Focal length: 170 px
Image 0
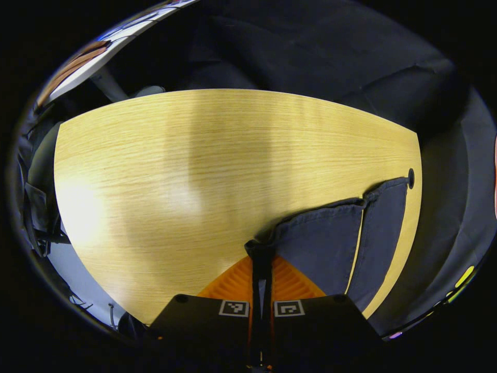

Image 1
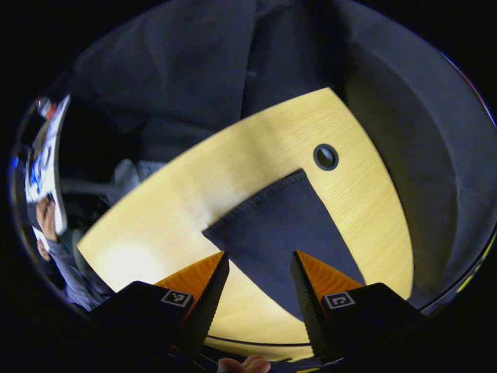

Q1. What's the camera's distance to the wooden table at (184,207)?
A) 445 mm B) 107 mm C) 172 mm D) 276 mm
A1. D

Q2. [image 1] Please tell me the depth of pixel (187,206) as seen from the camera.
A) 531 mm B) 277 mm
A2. B

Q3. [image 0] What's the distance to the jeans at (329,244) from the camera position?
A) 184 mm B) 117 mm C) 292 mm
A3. A

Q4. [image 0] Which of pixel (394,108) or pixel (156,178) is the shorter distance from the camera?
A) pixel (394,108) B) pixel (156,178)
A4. B

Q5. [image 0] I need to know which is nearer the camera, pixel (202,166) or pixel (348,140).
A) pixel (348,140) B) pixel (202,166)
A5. B

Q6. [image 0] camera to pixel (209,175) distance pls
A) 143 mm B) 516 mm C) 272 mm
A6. A

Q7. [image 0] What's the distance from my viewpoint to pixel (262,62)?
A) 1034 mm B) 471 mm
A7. B

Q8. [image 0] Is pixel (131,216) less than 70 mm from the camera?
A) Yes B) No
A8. B

